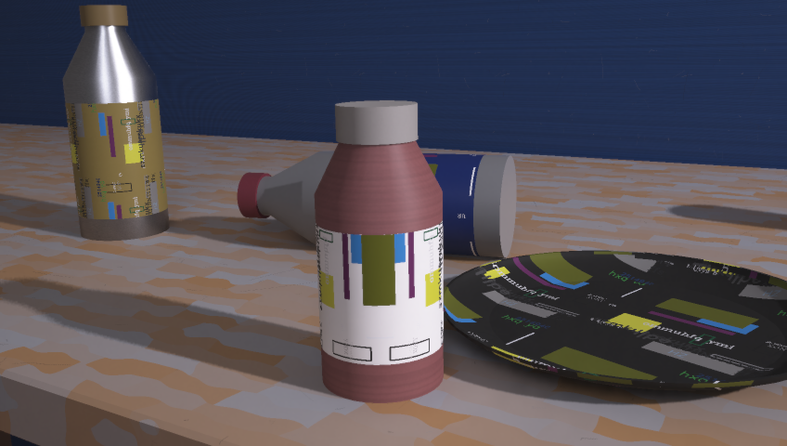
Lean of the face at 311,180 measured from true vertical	32°
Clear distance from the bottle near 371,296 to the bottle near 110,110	26 cm
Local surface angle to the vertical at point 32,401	0°
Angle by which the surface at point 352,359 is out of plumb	1°
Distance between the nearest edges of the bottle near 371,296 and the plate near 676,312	1 cm
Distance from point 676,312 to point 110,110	37 cm
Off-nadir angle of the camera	77°
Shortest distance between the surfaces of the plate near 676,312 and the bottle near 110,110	25 cm
